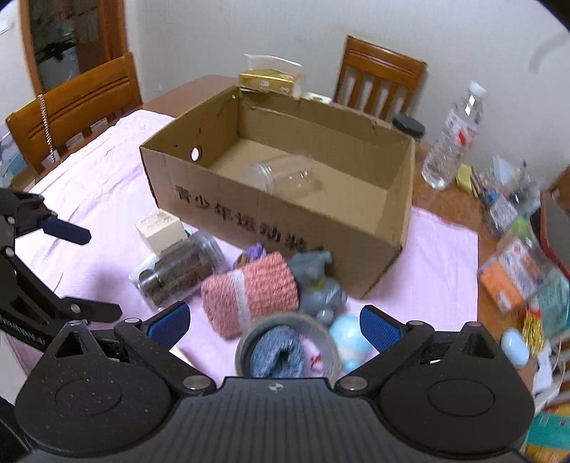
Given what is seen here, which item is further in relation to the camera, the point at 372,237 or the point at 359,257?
the point at 359,257

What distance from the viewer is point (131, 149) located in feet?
1.358

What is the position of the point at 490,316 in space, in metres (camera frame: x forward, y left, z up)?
(0.279, -0.308, -0.103)

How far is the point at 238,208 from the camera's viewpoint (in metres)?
0.255

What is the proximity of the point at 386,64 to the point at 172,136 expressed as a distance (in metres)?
1.083

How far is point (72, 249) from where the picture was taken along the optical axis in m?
0.284

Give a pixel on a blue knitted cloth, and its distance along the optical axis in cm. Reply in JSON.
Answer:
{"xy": [281, 351], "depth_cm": 17.4}

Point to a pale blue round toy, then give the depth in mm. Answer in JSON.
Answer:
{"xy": [351, 342], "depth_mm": 215}

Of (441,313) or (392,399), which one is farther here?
(441,313)

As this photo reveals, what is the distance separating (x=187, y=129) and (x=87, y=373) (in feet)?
1.105

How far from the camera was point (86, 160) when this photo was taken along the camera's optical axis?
0.392 meters

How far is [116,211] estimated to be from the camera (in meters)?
0.329

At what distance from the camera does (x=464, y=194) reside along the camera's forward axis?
1.454ft

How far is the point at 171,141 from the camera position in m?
0.302

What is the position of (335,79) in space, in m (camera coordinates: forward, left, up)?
(1.119, -0.299, 0.825)

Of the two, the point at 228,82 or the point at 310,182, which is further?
the point at 228,82

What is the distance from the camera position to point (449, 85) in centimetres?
84.2

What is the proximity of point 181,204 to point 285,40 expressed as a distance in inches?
49.87

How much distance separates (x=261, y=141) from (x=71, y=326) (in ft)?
1.396
